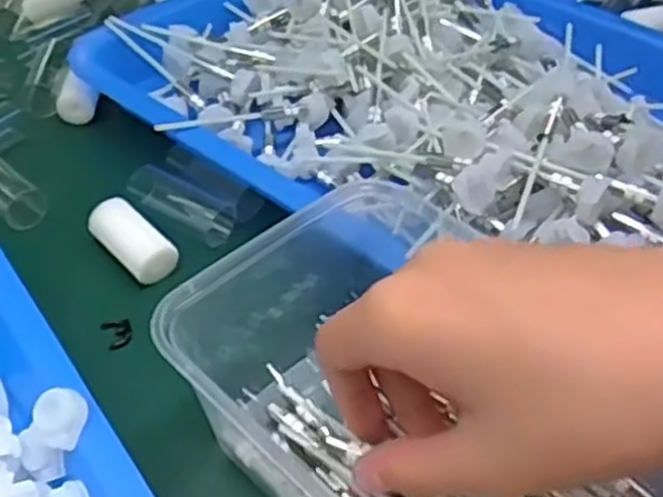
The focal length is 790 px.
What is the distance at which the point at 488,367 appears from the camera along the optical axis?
197 millimetres

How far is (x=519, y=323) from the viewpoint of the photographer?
0.194m

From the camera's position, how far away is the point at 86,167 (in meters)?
0.403

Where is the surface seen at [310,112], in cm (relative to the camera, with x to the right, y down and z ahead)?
(-1.1, -6.9, 40.2)

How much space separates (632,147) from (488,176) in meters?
0.061

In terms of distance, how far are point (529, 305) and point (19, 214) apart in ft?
0.810

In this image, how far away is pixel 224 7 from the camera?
1.551 ft

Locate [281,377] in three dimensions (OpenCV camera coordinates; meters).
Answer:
(-0.019, 0.048, 0.295)

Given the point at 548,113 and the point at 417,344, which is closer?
the point at 417,344

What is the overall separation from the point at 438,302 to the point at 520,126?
17.3 centimetres

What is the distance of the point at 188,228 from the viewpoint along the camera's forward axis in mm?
352

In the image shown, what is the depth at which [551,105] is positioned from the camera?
1.150 feet

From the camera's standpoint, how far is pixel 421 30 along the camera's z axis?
1.372 feet

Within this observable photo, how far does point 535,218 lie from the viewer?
35.1cm

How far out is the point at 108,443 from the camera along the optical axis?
9.71 inches

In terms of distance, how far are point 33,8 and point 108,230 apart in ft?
0.684

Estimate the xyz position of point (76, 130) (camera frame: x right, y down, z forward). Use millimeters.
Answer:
(-137, -64, 417)

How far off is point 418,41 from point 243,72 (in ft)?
0.299

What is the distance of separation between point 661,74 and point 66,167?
33.0 cm
